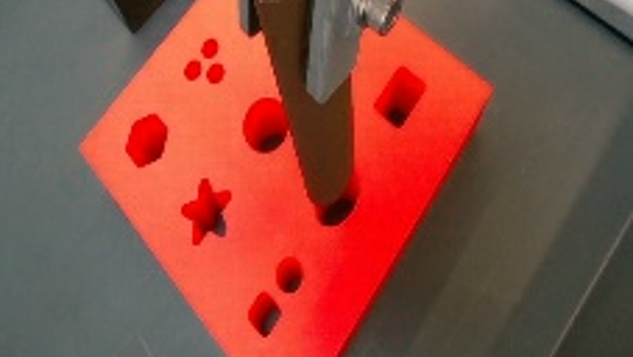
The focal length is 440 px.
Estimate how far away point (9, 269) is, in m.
0.380
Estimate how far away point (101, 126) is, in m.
0.355
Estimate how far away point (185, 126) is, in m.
0.343
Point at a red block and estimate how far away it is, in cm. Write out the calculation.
Location: (199, 152)
Endpoints: (124, 91), (396, 256)
Size in pixels = √((396 − 124)² + (256 − 91)²) = 318 px
True size ≈ 23.3 cm
Depth = focal length × true size / size in pixels = 440 × 23.3 / 318 = 32.2 cm
